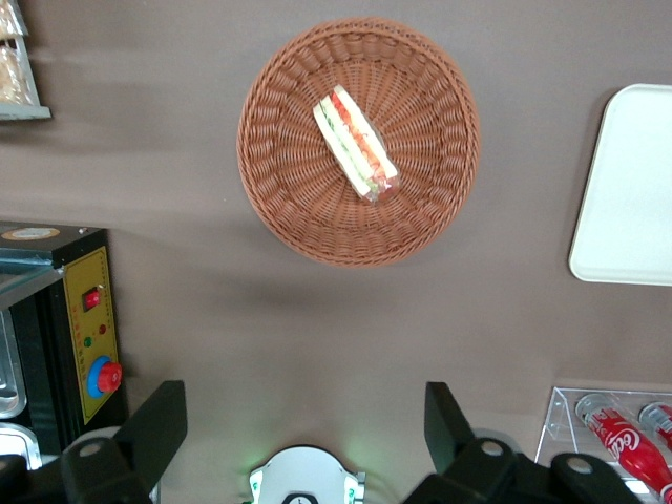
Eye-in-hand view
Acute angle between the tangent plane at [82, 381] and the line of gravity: 1 degree
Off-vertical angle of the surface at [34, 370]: 88 degrees
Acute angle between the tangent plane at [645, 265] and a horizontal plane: 0 degrees
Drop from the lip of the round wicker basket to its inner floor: 47 millimeters
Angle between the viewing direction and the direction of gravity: 17 degrees
